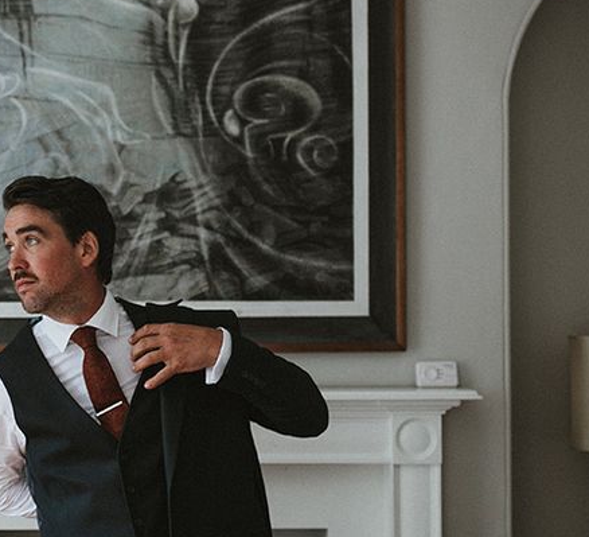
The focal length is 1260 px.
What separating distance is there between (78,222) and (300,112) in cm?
164

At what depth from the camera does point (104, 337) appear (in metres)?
2.24

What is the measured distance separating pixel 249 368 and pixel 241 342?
0.16 ft

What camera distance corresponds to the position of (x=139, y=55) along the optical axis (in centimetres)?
366

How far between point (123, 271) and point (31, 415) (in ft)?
4.90

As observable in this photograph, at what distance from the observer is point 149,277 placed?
3667 millimetres

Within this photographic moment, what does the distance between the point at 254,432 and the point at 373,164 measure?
853 millimetres

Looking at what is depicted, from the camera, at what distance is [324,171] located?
3.71m

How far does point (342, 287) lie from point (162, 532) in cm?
167

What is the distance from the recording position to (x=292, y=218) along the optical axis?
370 centimetres

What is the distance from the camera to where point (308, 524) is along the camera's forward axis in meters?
3.72

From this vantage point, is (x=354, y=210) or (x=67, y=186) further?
(x=354, y=210)

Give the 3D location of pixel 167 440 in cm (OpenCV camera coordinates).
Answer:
(-21, 29, 211)

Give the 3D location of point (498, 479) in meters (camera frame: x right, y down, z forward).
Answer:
(0.59, 0.62, 3.74)

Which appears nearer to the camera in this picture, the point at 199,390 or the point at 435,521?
the point at 199,390

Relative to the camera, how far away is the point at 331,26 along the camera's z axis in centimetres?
370

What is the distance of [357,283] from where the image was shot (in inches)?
146

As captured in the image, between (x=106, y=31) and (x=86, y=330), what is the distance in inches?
65.2

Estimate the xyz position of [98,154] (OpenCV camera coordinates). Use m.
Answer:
(-0.57, -0.33, 3.65)

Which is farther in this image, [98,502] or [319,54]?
[319,54]

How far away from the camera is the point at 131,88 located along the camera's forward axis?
3661 mm
